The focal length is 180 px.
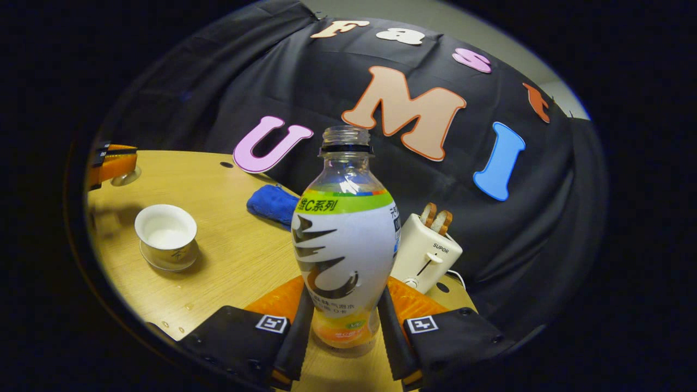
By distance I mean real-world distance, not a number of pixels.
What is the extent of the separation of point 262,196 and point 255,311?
13.90 inches

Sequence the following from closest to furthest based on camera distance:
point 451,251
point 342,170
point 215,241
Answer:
point 342,170, point 215,241, point 451,251

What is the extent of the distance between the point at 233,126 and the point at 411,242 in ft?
3.215

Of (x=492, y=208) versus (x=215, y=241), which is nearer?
(x=215, y=241)

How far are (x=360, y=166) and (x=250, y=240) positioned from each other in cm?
29.1

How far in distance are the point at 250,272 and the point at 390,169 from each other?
20.06 inches

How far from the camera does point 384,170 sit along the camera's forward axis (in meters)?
0.567

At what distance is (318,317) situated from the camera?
0.303 feet

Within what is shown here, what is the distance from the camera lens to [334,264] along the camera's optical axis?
69 millimetres

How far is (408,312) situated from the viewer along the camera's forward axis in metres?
0.074

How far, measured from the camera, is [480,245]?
1.514 ft

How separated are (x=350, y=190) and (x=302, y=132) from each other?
0.657 m

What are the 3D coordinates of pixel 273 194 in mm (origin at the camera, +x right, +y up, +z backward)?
(-187, 16, -407)

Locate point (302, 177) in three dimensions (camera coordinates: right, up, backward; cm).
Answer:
(-18.0, 10.0, -65.9)

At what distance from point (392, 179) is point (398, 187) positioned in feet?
0.109

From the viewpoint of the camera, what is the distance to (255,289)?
18.3cm

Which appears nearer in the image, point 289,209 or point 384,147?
point 289,209

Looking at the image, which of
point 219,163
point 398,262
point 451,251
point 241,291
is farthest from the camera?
point 219,163

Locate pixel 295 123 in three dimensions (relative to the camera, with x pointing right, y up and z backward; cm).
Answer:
(-21.9, 35.8, -64.0)

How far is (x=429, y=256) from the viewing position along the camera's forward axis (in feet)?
0.918

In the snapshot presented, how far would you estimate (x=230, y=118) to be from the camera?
2.220ft

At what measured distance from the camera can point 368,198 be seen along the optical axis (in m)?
0.076

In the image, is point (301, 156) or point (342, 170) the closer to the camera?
point (342, 170)
